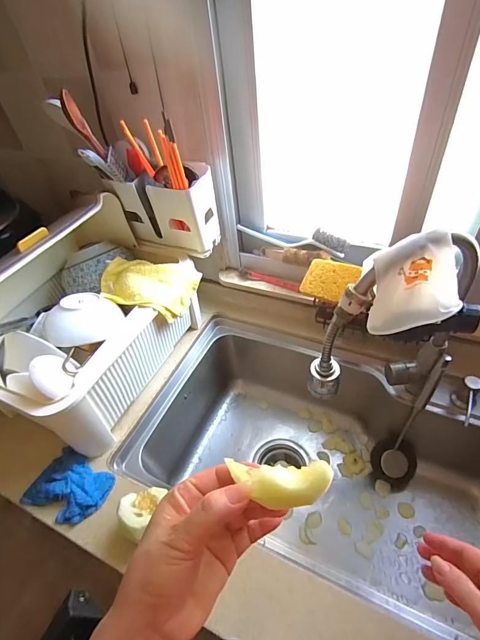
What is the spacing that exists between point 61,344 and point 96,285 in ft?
0.54

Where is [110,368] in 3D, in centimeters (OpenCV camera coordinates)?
(-22.0, 8.3, 58.8)

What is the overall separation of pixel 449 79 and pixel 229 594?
753mm

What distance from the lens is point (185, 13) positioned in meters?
0.53

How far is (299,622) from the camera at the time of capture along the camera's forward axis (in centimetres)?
44.6

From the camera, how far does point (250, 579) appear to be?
478mm

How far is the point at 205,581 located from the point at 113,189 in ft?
2.21

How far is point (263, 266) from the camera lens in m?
0.81

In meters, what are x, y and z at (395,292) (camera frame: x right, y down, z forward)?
(0.195, -0.035, 0.432)

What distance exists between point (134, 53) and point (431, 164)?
1.739 ft

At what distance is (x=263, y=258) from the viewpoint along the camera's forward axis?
813mm

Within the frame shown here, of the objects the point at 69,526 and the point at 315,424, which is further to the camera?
the point at 315,424

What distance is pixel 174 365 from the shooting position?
77.8 cm

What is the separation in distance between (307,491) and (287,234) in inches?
26.12

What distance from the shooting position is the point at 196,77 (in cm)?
58.5

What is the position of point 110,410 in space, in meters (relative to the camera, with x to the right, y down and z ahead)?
(-0.230, 0.161, 0.614)

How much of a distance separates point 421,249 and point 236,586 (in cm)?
50.5

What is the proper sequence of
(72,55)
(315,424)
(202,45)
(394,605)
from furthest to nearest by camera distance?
(315,424), (72,55), (202,45), (394,605)

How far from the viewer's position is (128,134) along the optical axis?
549 mm

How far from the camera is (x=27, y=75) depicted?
2.327ft

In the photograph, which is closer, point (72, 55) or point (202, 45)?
point (202, 45)

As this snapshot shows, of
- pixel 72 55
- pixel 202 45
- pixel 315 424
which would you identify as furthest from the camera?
pixel 315 424

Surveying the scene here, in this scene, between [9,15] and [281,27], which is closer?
[281,27]
